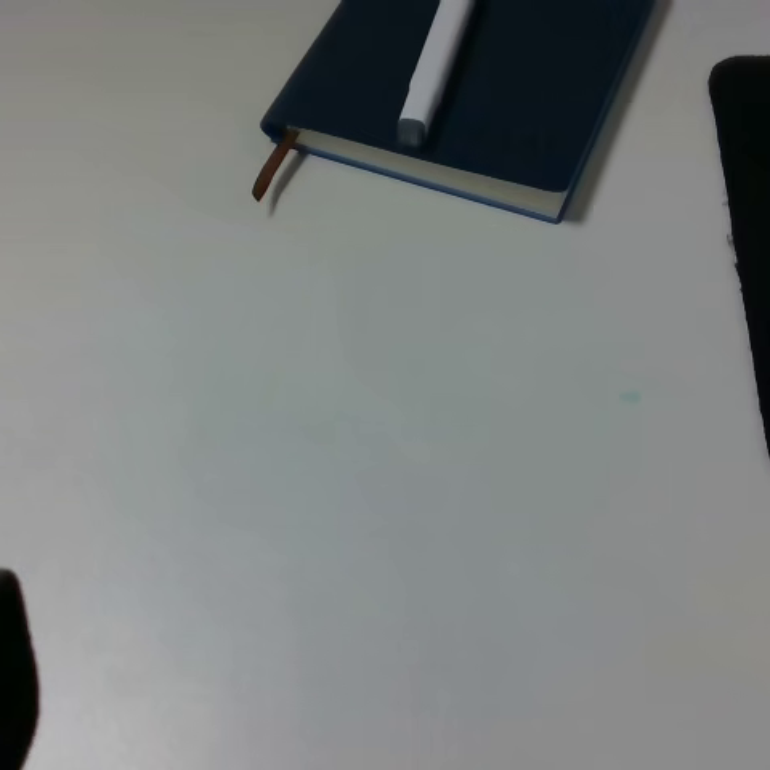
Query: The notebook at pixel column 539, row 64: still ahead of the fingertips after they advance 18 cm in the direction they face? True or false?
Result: True.
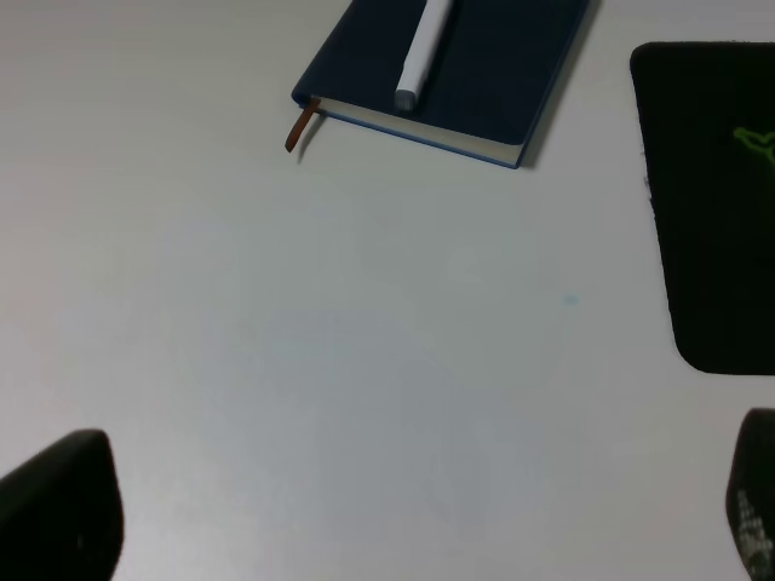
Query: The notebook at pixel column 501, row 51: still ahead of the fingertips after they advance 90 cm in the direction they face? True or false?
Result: False.
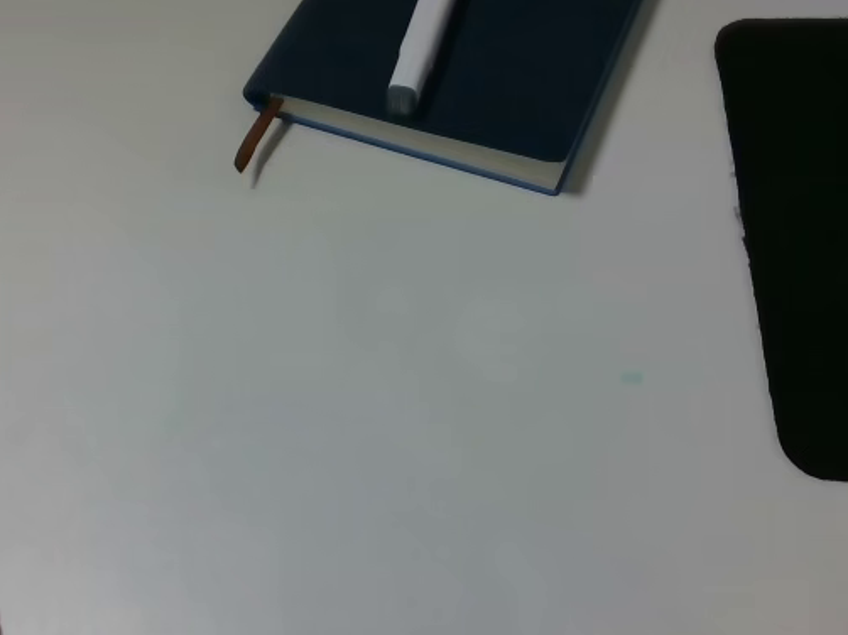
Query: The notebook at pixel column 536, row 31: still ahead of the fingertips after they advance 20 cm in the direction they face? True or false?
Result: True.
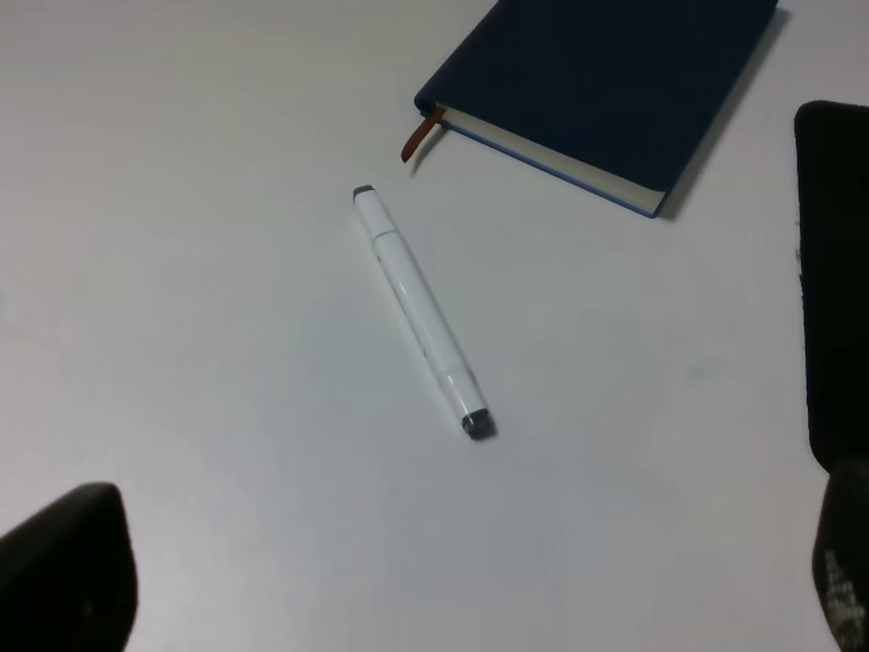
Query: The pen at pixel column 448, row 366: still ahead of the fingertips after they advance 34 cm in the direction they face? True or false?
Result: False.
